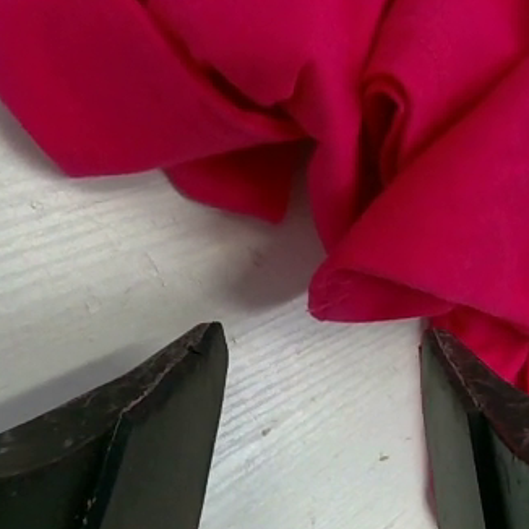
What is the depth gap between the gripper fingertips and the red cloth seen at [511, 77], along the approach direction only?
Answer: 7.1 cm.
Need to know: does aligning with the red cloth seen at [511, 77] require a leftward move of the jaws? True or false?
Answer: False.
